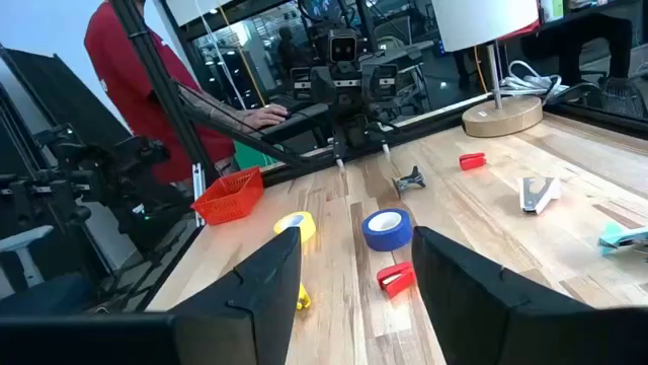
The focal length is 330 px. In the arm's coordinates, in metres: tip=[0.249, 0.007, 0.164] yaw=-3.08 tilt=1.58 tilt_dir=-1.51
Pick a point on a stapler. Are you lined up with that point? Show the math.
Stapler: at (539, 188)
Spot straight below the gripper: below the picture
Error right in the picture ≈ 0.215 m
Error up in the picture ≈ 0.296 m
Picture right, in the arm's axes = (cos(yaw), sin(yaw)) = (cos(-3.08), sin(-3.08)) = (-0.998, -0.062)
Picture up, in the arm's axes = (-sin(yaw), cos(yaw)) = (0.062, -0.998)
Move = error right · picture right + error up · picture up = 0.215 · (-0.998, -0.062) + 0.296 · (0.062, -0.998) = (-0.196, -0.309) m
New position = tip + move = (0.249, 0.007) + (-0.196, -0.309) = (0.053, -0.302) m
Distance to move = √((-0.196)² + (-0.309)²) = 0.366 m
Lined up (within 0.02 m)? 0.366 ≥ 0.02, so no
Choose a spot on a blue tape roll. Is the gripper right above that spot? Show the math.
Blue tape roll: at (386, 224)
Spot straight below the gripper: below the picture
Error right in the picture ≈ 0.014 m
Error up in the picture ≈ 0.293 m
Picture right, in the arm's axes = (cos(yaw), sin(yaw)) = (cos(-3.08), sin(-3.08)) = (-0.998, -0.062)
Picture up, in the arm's axes = (-sin(yaw), cos(yaw)) = (0.062, -0.998)
Move = error right · picture right + error up · picture up = 0.014 · (-0.998, -0.062) + 0.293 · (0.062, -0.998) = (0.004, -0.293) m
New position = tip + move = (0.249, 0.007) + (0.004, -0.293) = (0.253, -0.286) m
Distance to move = √(0.004² + (-0.293)²) = 0.293 m
Lined up (within 0.02 m)? 0.293 ≥ 0.02, so no
